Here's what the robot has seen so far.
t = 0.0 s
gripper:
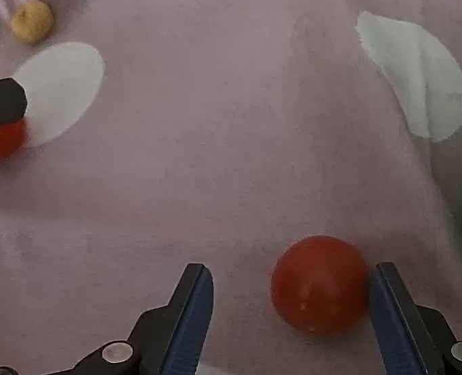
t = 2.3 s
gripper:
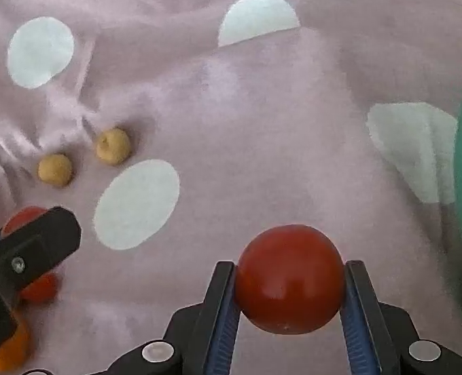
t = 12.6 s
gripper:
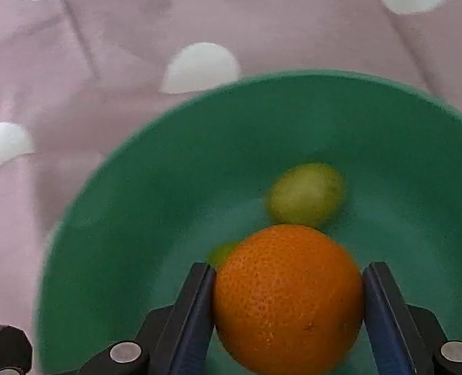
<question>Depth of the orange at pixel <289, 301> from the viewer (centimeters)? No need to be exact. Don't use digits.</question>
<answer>Ten centimetres.</answer>
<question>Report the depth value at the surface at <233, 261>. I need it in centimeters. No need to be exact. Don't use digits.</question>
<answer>Eleven centimetres.</answer>
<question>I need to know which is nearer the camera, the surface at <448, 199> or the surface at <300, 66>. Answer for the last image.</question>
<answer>The surface at <448, 199>.</answer>
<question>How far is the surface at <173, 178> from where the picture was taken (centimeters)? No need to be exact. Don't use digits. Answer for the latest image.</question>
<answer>Twenty-three centimetres.</answer>
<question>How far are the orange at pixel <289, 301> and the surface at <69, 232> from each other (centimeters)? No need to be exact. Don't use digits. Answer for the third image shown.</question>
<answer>Thirteen centimetres.</answer>
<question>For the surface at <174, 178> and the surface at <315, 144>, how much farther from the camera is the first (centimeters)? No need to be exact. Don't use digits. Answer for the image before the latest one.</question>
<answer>Five centimetres.</answer>
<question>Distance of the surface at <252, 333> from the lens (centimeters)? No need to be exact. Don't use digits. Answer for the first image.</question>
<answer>Fourteen centimetres.</answer>
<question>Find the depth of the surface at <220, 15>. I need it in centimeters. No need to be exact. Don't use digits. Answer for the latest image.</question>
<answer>Thirty-five centimetres.</answer>
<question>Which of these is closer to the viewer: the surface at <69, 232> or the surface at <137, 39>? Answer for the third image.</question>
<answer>The surface at <69, 232>.</answer>
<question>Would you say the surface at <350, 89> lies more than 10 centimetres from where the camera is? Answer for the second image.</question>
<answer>Yes.</answer>
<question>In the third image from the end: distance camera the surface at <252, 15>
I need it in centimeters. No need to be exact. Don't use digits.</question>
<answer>Twenty centimetres.</answer>
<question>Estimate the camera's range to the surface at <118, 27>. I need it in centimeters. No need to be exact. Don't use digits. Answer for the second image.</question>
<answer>Thirty-five centimetres.</answer>
